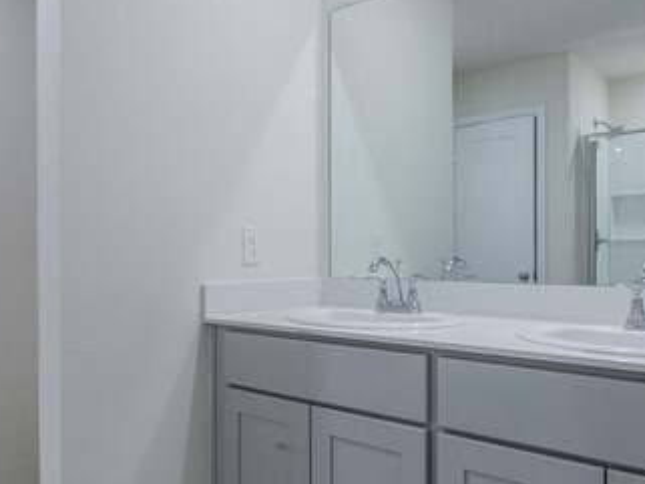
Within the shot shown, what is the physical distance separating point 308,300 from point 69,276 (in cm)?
92

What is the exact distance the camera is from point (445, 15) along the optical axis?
2.02 metres

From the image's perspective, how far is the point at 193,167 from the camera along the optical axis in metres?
1.80

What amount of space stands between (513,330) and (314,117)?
107 cm

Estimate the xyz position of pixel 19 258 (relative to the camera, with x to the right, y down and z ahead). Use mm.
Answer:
(-1135, 60, 2208)

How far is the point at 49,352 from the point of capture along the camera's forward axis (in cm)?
148

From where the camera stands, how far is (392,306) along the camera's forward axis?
197cm

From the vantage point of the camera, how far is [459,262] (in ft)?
6.53

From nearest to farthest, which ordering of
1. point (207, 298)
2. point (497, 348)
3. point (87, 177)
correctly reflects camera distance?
point (497, 348) < point (87, 177) < point (207, 298)

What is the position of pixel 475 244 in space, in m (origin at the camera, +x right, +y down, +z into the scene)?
(0.46, 0.01, 1.96)

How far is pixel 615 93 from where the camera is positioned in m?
1.73

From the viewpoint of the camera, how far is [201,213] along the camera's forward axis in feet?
5.98

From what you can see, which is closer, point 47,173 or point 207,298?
point 47,173

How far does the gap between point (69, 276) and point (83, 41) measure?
1.95 ft

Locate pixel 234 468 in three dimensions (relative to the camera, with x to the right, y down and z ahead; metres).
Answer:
(-0.26, 0.66, 1.77)

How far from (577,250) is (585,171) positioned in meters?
0.21

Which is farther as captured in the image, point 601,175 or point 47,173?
point 601,175

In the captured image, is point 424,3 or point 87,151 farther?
point 424,3

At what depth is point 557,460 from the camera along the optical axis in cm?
122

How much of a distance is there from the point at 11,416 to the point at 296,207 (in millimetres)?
1302

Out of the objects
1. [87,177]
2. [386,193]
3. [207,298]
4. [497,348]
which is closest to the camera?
[497,348]

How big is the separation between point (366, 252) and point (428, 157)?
385 mm

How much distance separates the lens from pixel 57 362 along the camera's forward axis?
1.46m
